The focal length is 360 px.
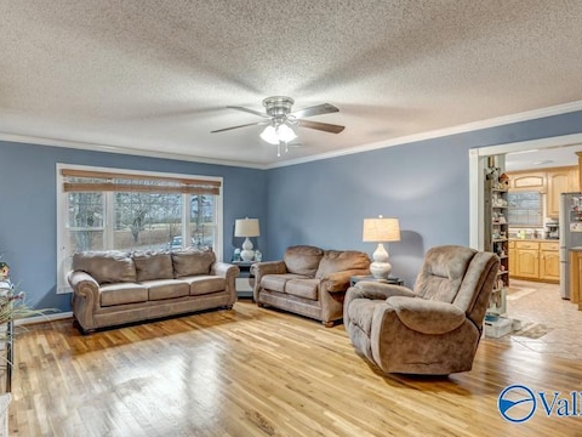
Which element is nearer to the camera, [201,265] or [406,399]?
[406,399]

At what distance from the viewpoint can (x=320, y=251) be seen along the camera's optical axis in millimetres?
5518

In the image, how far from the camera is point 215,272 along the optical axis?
522 cm

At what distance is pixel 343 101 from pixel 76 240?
3.99 m

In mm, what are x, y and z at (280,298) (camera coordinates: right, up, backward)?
(-159, -1114, -5020)

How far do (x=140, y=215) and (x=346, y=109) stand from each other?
353 centimetres

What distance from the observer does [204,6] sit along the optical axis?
5.73ft

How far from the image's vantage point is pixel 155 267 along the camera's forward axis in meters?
4.87

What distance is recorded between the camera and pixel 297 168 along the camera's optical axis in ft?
20.8

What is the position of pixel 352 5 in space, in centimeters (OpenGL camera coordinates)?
(30, 106, -181)

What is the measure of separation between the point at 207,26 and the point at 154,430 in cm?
241

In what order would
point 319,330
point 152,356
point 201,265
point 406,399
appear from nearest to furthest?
1. point 406,399
2. point 152,356
3. point 319,330
4. point 201,265

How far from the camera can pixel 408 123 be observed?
409cm

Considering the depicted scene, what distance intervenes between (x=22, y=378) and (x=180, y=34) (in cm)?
294

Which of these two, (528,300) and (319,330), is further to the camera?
(528,300)

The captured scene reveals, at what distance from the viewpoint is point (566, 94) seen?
10.8 feet

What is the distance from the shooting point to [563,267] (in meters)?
6.33

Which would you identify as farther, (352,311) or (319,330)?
(319,330)

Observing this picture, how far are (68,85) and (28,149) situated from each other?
2233 mm

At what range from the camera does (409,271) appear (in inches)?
189

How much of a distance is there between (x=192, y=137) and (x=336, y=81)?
7.77 feet

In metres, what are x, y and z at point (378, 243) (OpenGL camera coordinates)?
(1.17, -0.34, -4.98)

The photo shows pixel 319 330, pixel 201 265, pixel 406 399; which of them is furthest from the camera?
pixel 201 265
